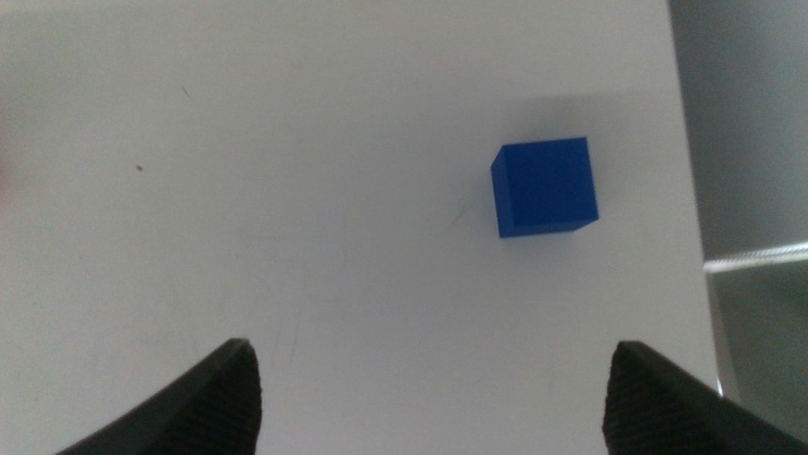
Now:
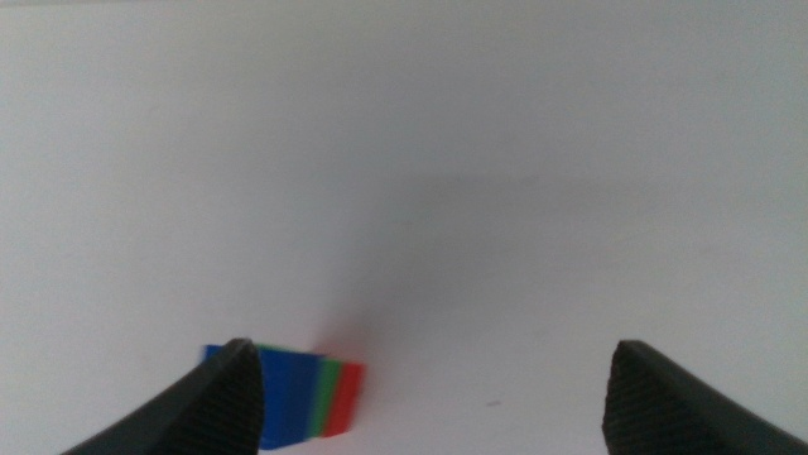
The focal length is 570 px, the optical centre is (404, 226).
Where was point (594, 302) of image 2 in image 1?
[256, 39]
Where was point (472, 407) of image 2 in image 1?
[133, 167]
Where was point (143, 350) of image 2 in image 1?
out of view
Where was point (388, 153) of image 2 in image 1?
out of view
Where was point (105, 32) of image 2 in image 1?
out of view
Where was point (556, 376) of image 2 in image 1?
[222, 119]
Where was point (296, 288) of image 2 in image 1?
out of view
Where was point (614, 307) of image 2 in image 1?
[276, 41]
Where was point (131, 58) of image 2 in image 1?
out of view
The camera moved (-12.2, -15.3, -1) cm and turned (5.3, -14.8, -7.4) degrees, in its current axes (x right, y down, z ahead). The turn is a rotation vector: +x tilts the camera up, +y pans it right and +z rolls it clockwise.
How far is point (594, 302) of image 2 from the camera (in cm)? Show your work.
In image 1: (256, 39)
Lens distortion: small
Corrected for the turn = (256, 39) rotated by (-5.3, 14.8, 7.4) degrees = (428, 93)
Parallax in y = 93 − 302 = -209 px
Pixels from centre = 93 − 226 = -133 px
Depth = (focal length × move down − pixels from centre × move ahead) ÷ parallax = (570 × (-15.3) − (-133) × (-1)) ÷ (-209) = (-8721 − 133) ÷ (-209) = -8854 ÷ (-209) = 42.4 cm
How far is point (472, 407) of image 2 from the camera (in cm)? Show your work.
In image 1: (133, 167)
Lens distortion: small
Corrected for the turn = (133, 167) rotated by (-5.3, 14.8, 7.4) degrees = (303, 200)
Parallax in y = 200 − 407 = -207 px
Pixels from centre = 200 − 226 = -26 px
Depth = (focal length × move down − pixels from centre × move ahead) ÷ parallax = (570 × (-15.3) − (-26) × (-1)) ÷ (-207) = (-8721 − 26) ÷ (-207) = -8747 ÷ (-207) = 42.3 cm
